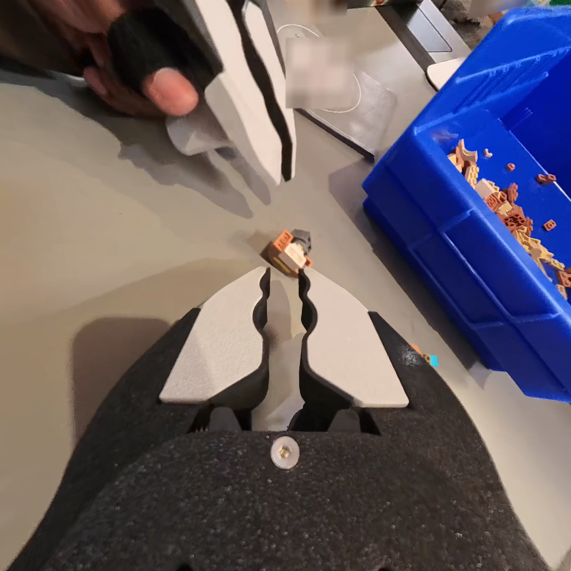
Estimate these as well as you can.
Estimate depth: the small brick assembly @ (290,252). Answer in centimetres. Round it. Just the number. 16
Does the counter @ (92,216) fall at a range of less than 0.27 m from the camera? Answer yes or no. Yes.
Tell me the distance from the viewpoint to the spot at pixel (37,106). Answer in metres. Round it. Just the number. 0.16
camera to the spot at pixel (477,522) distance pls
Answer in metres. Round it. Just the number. 0.04
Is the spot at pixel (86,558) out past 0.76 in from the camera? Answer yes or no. Yes.
